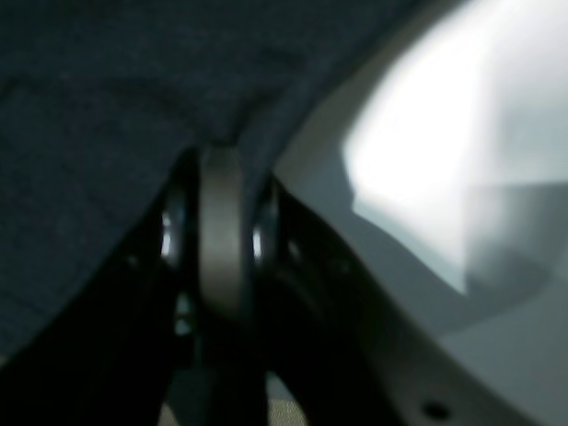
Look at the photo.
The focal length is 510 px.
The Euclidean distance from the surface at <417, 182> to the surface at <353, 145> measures 1.5 centimeters.
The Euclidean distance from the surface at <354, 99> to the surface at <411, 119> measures 1.2 centimeters.
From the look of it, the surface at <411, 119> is 10.7 centimeters from the camera.
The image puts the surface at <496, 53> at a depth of 9.8 centimeters.
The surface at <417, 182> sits 10.9 centimeters from the camera.
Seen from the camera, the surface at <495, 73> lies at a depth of 9.9 centimeters.
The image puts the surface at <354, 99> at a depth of 10.8 centimeters.
